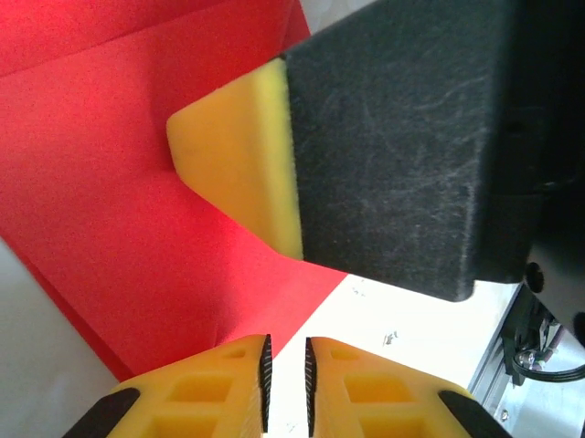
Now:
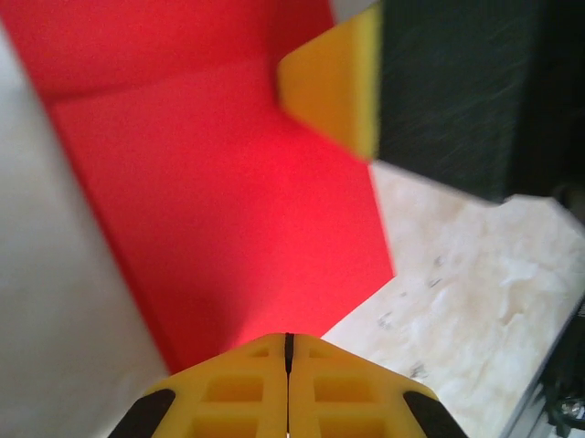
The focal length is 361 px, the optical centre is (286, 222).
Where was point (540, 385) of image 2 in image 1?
[500, 340]
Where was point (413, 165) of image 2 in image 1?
moved
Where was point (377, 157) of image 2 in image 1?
moved
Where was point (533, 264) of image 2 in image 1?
hidden
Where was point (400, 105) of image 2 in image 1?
moved
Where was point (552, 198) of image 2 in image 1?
moved
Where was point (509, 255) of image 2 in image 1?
hidden
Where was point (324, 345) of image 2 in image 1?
on the gripper
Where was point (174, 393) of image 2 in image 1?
on the gripper
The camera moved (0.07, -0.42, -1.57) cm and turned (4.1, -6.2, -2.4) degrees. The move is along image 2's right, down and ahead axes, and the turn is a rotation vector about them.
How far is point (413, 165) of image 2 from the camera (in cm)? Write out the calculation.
In image 1: it moved, so can't triangulate
Depth by eye ≈ 8.9 cm
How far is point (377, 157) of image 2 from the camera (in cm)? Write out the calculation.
In image 1: it moved, so can't triangulate
Depth by eye ≈ 9.1 cm
